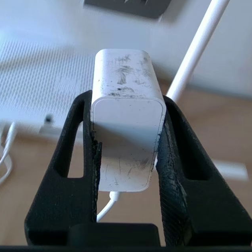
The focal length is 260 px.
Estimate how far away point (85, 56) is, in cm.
33.5
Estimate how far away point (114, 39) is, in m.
0.326
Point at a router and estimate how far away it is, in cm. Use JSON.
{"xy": [29, 84], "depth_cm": 30.2}
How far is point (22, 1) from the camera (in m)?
0.292
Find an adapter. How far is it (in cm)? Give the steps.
Position in the image: (125, 124)
Endpoints: (91, 120), (163, 120)
Size in the image = 163 - 91 = 72 px
Physical size ≈ 2.9 cm
Distance = focal length · physical size / size in the image = 260 · 2.9 / 72 = 10.5 cm
